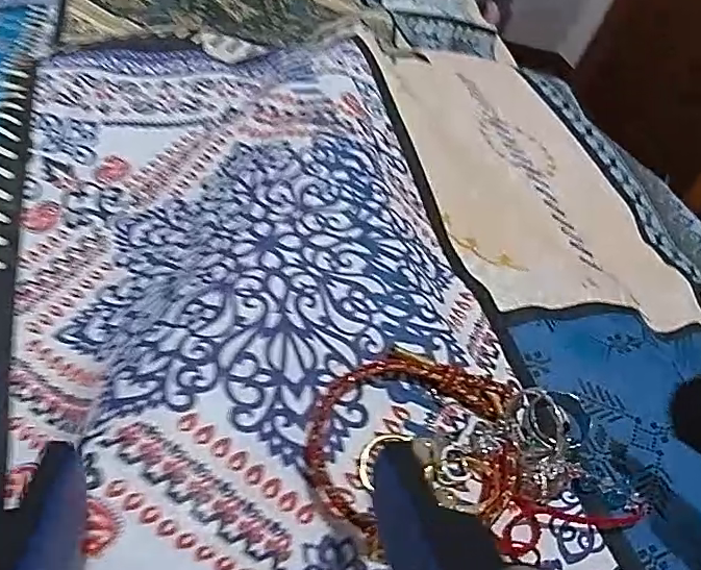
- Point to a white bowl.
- I'd need a view that shows the white bowl, and this one doesn't.
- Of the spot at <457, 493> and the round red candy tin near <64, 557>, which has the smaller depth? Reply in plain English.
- I can't answer that: there isn't a round red candy tin in the photo.
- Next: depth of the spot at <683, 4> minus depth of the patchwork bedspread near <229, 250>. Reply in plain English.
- From the camera, the spot at <683, 4> is more distant than the patchwork bedspread near <229, 250> by 146.1 cm.
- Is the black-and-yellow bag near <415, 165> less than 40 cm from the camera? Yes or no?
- I'd need a view that shows the black-and-yellow bag, and this one doesn't.
